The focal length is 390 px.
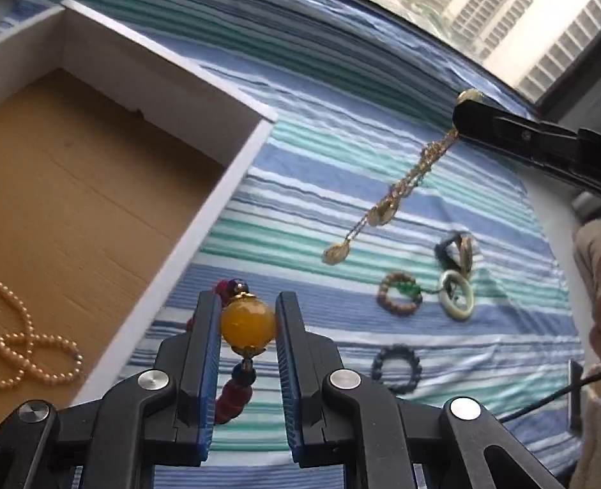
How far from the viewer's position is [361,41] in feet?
2.168

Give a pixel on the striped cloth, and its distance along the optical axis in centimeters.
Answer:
(375, 139), 67.7 centimeters

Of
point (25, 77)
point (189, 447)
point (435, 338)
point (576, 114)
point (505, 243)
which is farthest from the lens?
point (576, 114)

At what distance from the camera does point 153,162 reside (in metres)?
0.427

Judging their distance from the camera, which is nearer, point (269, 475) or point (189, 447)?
point (189, 447)

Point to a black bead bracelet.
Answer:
(397,363)

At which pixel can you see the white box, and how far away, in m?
(228, 189), 0.336 m

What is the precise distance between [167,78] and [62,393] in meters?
0.346

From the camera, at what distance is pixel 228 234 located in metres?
0.435

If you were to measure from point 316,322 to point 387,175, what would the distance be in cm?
31.0

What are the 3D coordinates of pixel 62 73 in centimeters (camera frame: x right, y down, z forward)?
(-31.1, -22.4, 41.7)

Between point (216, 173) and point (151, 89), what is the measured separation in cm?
13.1

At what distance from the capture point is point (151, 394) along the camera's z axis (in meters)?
0.074

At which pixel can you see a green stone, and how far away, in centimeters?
(404,288), 52.6 centimeters

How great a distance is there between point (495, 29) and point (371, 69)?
44.2cm

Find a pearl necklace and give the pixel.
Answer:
(12, 342)

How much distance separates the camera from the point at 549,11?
0.760 meters

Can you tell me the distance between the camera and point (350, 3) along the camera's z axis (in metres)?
0.675

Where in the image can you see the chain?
(395,195)

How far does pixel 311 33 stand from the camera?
0.631m

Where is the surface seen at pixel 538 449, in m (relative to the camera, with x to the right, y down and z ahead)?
(0.417, 0.354, 0.517)

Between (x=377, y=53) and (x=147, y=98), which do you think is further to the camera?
(x=377, y=53)

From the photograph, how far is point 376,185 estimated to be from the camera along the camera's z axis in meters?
0.610
